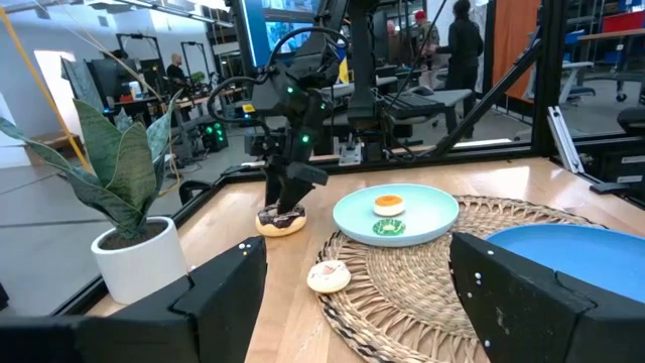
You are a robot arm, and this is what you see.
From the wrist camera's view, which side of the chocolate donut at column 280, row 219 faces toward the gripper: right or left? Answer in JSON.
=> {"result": "right"}
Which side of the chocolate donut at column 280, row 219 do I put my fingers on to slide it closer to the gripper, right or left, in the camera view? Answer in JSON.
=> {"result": "left"}
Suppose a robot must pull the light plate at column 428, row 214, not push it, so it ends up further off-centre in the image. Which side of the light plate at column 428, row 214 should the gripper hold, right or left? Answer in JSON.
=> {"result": "right"}
